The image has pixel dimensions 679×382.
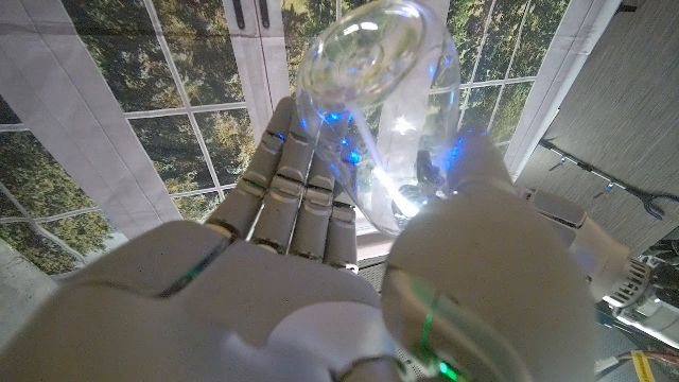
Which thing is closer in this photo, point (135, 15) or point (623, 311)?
point (623, 311)

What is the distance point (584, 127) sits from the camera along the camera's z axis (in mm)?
1502

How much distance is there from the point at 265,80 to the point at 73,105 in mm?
345

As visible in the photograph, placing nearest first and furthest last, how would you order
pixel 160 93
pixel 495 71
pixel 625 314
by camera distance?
pixel 625 314, pixel 160 93, pixel 495 71

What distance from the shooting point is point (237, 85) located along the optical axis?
497mm

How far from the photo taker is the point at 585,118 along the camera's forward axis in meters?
1.492

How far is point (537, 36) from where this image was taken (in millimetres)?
660

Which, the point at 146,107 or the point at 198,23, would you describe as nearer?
the point at 198,23

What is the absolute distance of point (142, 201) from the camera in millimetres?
587

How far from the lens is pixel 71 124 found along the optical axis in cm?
45.2

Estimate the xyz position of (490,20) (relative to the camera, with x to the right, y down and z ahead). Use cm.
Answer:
(36.3, -40.8, 58.7)

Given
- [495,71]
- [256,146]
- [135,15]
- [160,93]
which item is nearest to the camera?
[135,15]

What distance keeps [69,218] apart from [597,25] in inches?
55.11

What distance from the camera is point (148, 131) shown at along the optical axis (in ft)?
1.634

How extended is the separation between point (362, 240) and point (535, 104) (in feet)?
2.350

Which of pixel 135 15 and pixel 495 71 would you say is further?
pixel 495 71

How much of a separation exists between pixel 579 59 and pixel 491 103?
246 mm

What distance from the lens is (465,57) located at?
619 mm

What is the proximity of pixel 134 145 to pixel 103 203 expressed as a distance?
0.174 m

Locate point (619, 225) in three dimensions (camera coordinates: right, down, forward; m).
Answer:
(1.624, 0.141, 1.403)

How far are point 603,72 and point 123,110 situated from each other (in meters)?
2.202

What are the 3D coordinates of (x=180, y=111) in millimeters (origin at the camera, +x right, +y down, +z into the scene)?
(-339, -169, 495)

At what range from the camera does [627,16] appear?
124.9cm
